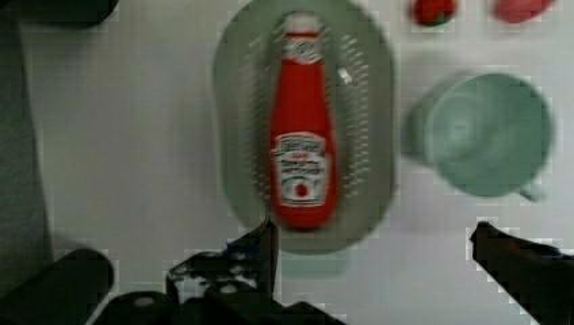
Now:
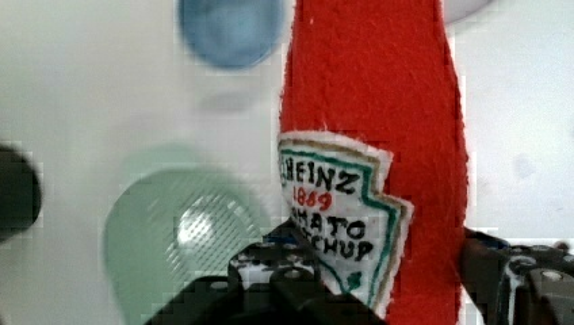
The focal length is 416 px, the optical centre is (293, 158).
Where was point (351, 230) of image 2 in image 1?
moved
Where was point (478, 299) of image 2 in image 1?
on the gripper
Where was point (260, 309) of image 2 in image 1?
on the gripper
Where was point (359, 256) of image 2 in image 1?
moved
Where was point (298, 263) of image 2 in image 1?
on the gripper
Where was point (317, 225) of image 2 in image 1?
moved
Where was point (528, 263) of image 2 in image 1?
on the gripper
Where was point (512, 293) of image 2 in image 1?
on the gripper
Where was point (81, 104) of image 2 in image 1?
out of view
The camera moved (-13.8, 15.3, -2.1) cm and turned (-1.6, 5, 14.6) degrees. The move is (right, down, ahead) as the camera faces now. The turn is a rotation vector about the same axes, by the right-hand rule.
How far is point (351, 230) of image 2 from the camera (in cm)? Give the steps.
In image 1: it moved, so can't triangulate
Depth ~ 13.0 cm
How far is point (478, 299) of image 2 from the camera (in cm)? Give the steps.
In image 1: it moves with the camera, so can't triangulate
Depth ~ 13.6 cm
